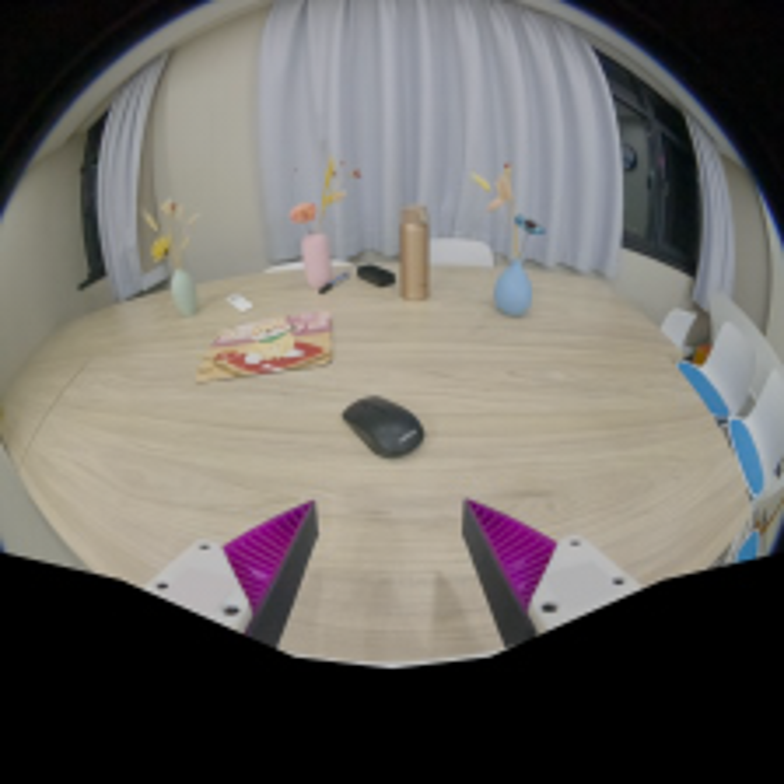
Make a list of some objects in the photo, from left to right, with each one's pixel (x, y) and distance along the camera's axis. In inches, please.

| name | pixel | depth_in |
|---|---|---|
| light green vase | [183, 292] | 24.6 |
| colorful illustrated placemat | [302, 341] | 21.2 |
| pink vase | [313, 246] | 26.7 |
| black computer mouse | [393, 432] | 13.1 |
| brown bottle | [414, 260] | 24.3 |
| white chair | [442, 250] | 47.2 |
| blue vase | [512, 292] | 22.5 |

